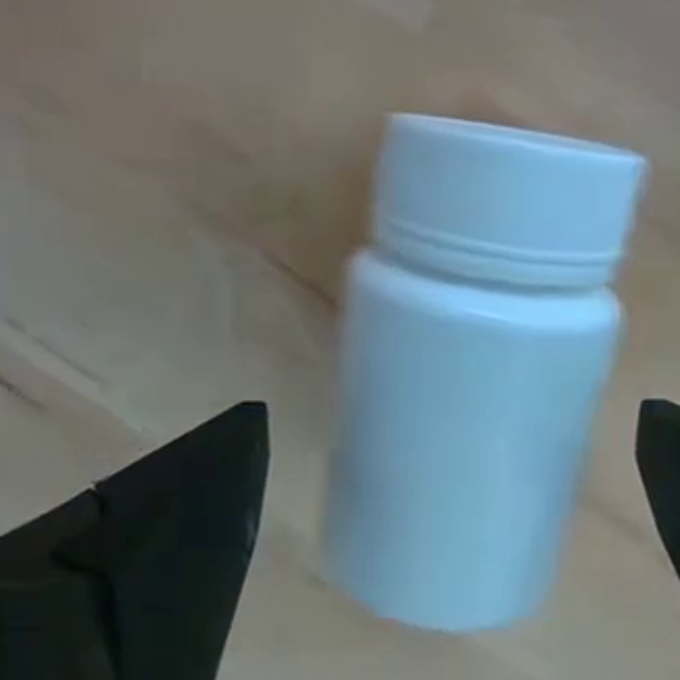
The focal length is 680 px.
Query: Say how far the tool tip is from the pill bottle. Use centimetres.
Result: 2.3 cm
